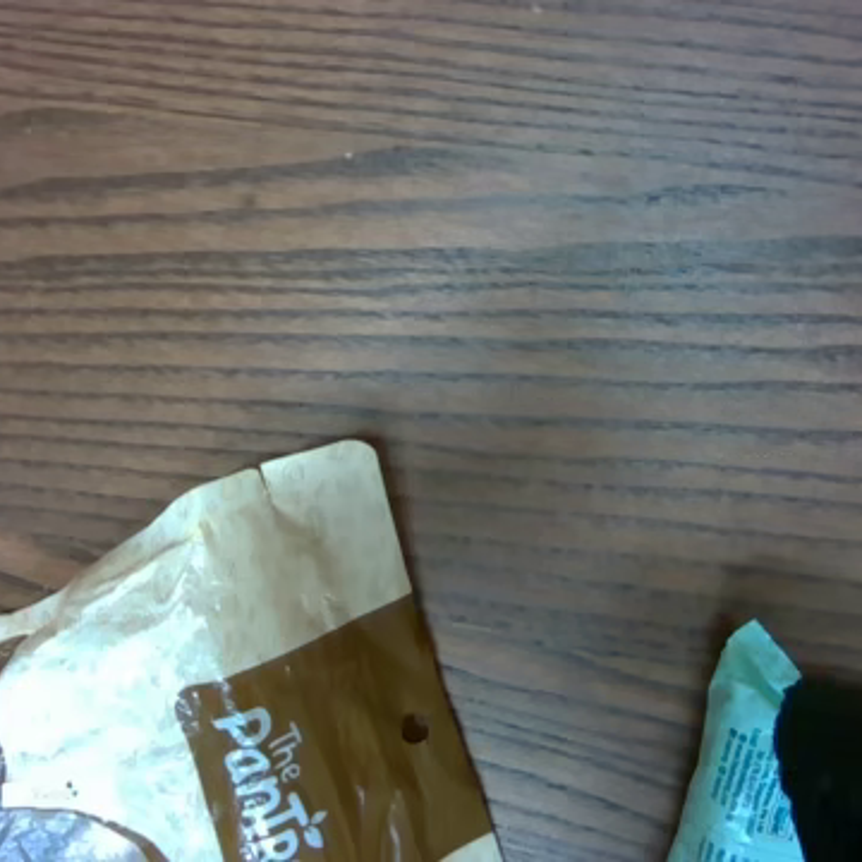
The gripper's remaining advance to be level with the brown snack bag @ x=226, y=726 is 0.06 m.
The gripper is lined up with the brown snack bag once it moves 0.04 m to the left and 0.07 m down.
